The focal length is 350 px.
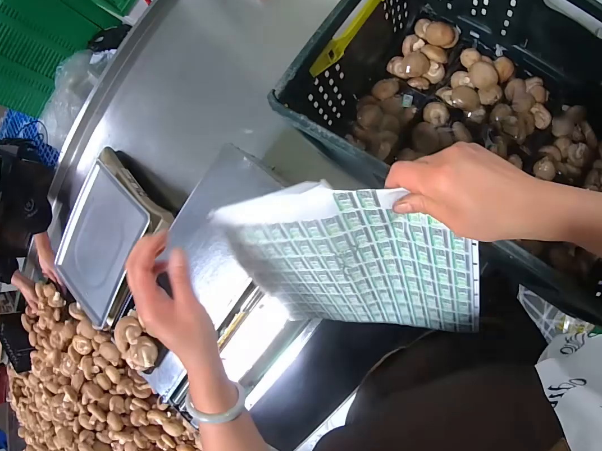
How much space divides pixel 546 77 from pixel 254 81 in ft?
1.94

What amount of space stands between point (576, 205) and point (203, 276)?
1.638 ft

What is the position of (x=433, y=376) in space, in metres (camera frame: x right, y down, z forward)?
(0.146, 0.177, 0.349)

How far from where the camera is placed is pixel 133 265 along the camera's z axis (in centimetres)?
27.8

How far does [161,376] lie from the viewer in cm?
55.4

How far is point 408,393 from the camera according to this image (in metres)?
0.34

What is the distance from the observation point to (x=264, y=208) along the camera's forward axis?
1.043ft

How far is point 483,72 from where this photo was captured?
1.660ft

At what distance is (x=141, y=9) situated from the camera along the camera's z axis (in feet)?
3.42

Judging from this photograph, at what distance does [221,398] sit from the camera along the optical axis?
0.31 meters

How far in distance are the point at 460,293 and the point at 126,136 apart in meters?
0.81

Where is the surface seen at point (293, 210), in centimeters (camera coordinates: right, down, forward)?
(-0.7, -1.3, 30.5)

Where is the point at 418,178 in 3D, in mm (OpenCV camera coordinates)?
(85, -34, 240)

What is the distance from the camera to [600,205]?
190 mm

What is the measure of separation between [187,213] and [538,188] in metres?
0.48

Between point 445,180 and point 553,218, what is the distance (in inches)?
3.54

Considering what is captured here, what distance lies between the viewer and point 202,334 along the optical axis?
29.8 centimetres
